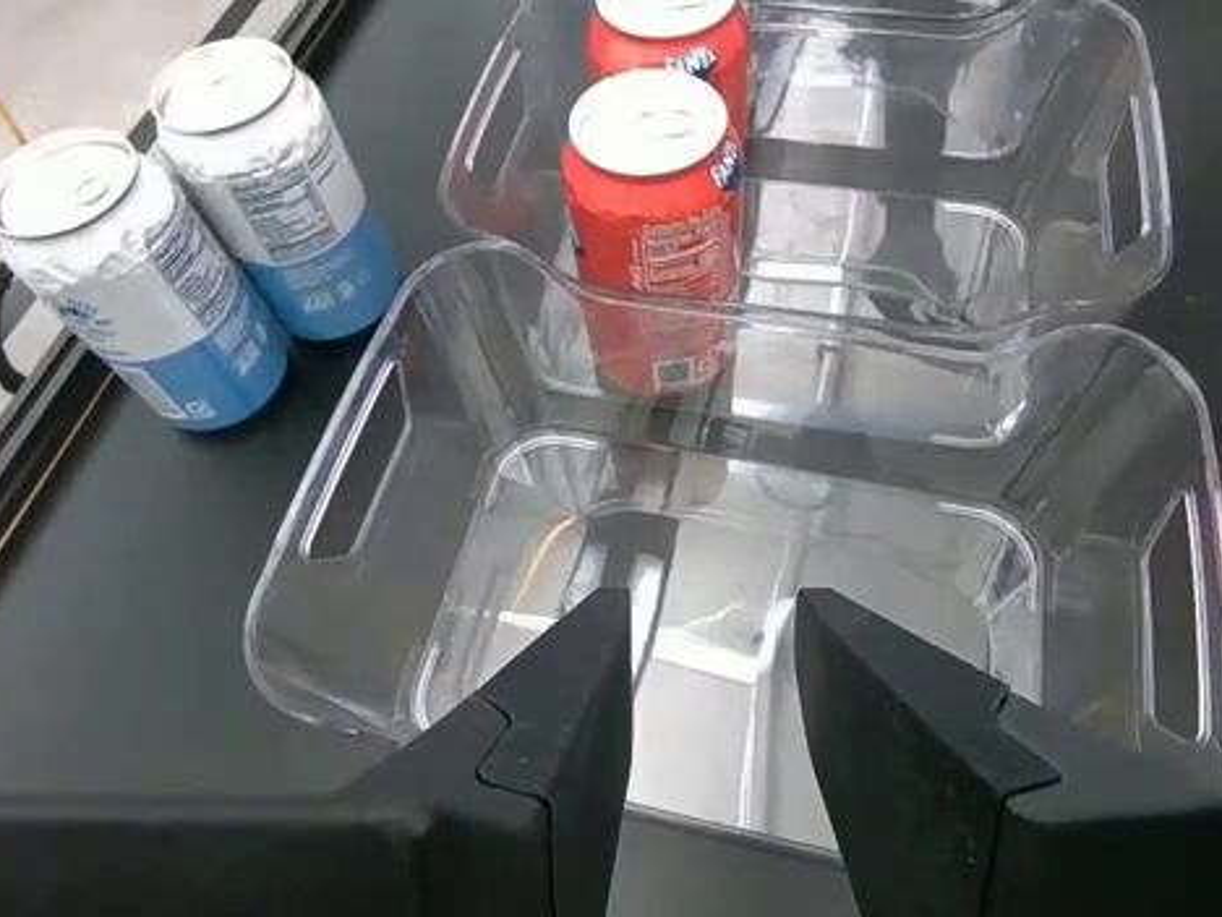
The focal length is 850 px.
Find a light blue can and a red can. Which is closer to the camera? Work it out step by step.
Light blue can: pixel (257, 155), depth ≈ 31.5 cm
Red can: pixel (651, 155), depth ≈ 27.9 cm
Compare the depths: 27.9 < 31.5
Closer to the camera: red can
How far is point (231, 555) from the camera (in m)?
0.36
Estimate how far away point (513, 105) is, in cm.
35.7
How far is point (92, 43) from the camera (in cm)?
196.6
